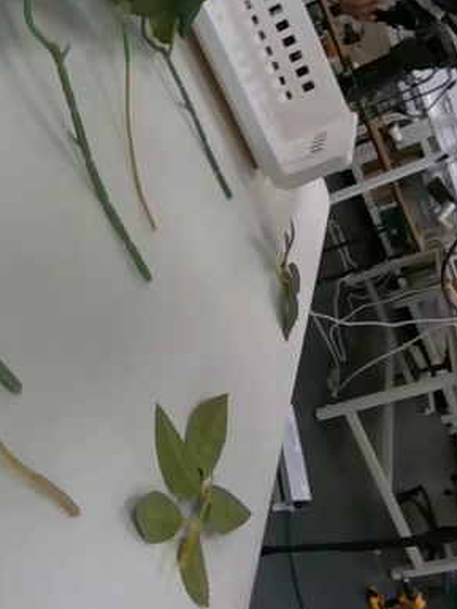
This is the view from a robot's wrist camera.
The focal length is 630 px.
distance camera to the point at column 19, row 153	36.9 centimetres
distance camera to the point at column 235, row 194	69.7 centimetres
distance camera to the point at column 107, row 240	42.8 centimetres
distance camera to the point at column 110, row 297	41.2 centimetres
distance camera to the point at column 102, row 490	35.1 centimetres
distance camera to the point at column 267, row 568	218.6 centimetres
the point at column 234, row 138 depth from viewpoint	75.4 centimetres
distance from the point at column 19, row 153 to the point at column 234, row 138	42.2 centimetres
